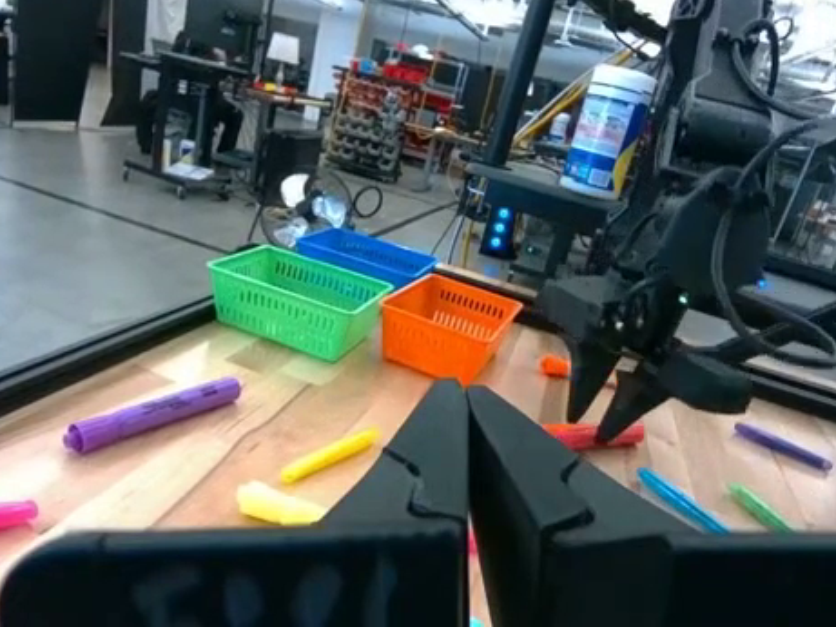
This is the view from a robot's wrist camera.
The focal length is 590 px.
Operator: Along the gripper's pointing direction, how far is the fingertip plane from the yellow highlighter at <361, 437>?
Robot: About 18.7 centimeters.
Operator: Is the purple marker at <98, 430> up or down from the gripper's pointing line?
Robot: Down.
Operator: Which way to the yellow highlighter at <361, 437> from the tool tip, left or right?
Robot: Left.
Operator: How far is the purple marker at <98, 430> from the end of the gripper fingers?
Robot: About 24.6 centimeters.
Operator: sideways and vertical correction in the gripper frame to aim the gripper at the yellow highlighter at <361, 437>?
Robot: Left: 4.2 centimeters; down: 12.6 centimeters.
